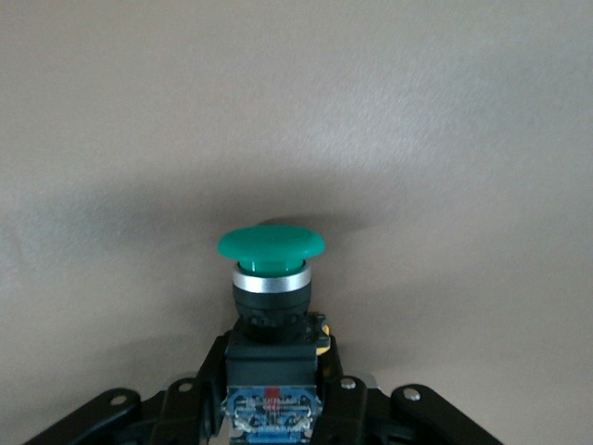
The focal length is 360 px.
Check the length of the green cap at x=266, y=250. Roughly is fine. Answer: roughly 4 centimetres
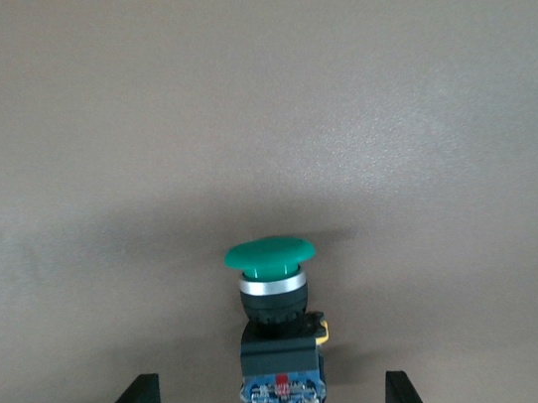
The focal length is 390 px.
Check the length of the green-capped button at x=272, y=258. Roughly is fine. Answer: roughly 4 centimetres
